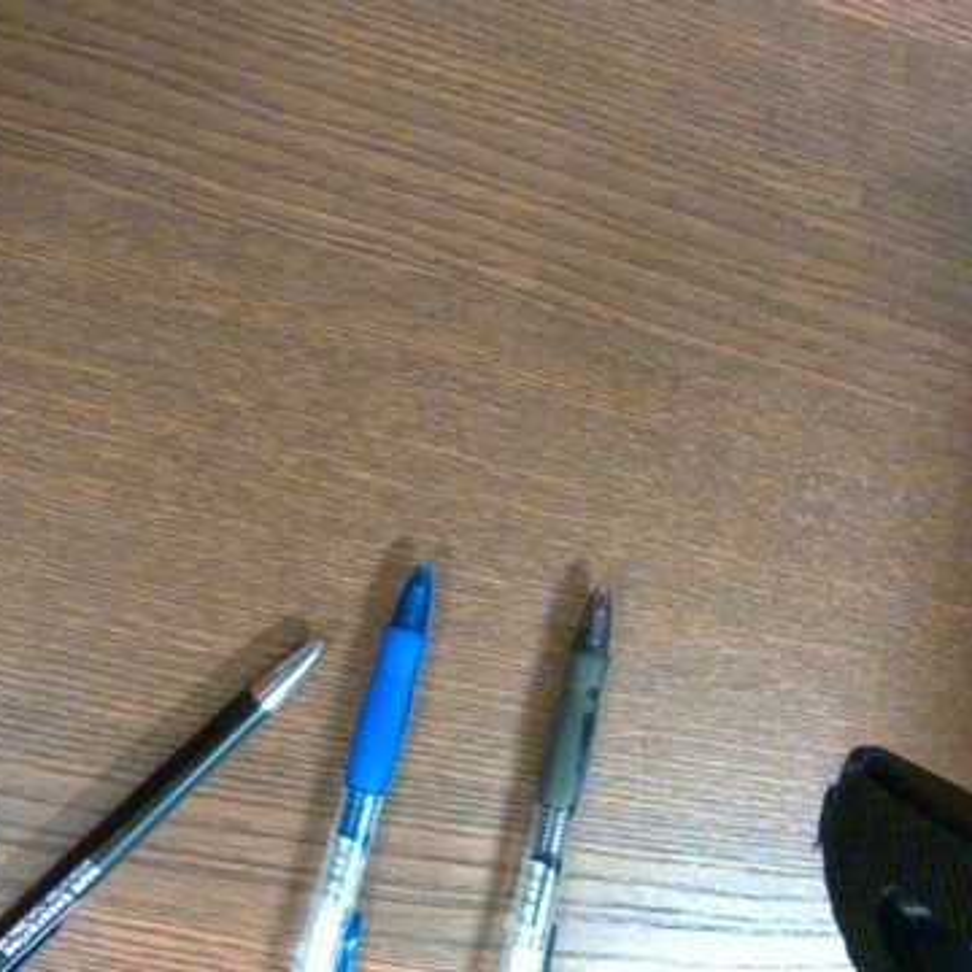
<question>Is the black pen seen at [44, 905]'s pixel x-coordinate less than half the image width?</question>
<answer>yes</answer>
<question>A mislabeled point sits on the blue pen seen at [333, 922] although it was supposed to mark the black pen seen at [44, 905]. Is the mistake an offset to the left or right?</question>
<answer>right</answer>
